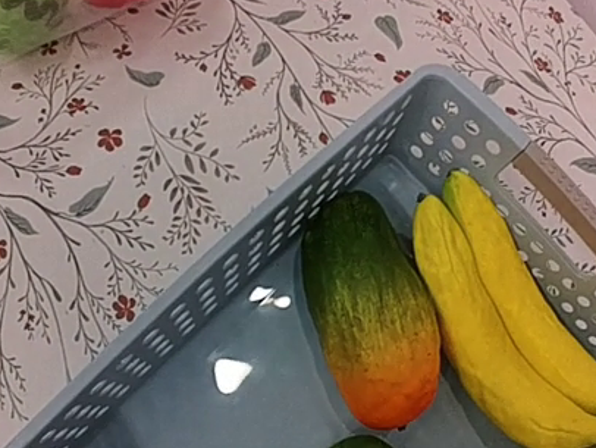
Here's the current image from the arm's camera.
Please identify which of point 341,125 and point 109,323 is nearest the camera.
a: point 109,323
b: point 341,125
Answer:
a
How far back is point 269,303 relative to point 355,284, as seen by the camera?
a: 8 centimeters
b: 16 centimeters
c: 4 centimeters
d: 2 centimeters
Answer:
c
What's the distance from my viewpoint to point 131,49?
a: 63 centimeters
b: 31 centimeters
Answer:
b
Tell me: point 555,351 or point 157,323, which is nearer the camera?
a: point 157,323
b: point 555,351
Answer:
a
